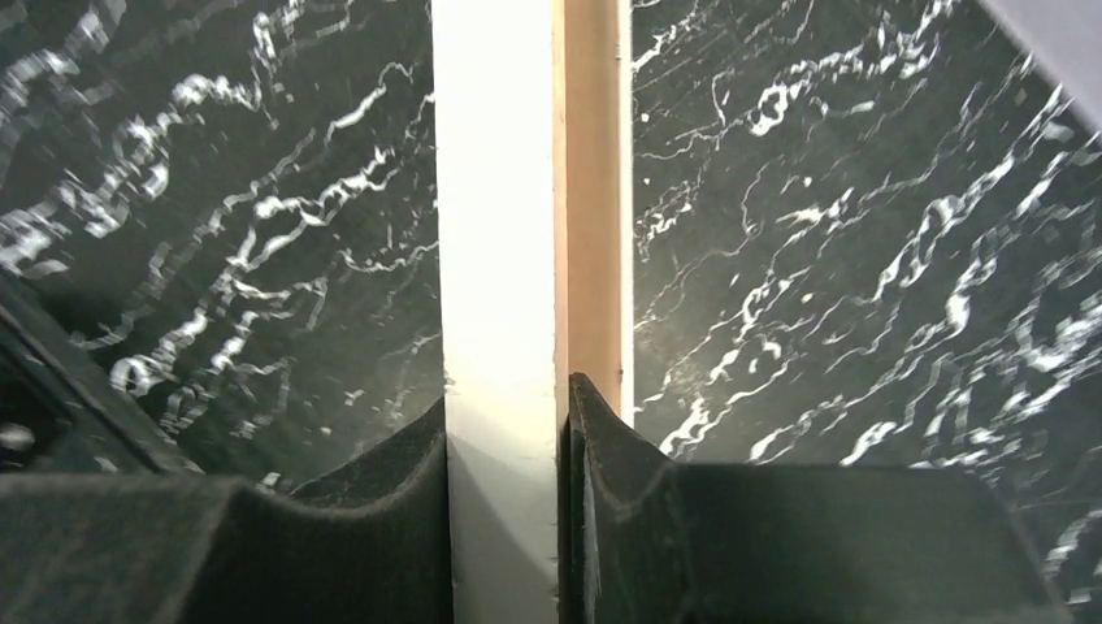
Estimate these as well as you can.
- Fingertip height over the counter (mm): 289
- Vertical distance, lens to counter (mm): 438
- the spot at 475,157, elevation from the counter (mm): 331
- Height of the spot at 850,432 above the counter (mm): 0
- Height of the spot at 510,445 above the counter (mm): 330
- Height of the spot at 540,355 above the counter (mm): 332
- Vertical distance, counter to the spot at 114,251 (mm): 0
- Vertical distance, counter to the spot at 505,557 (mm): 328
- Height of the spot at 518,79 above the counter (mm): 331
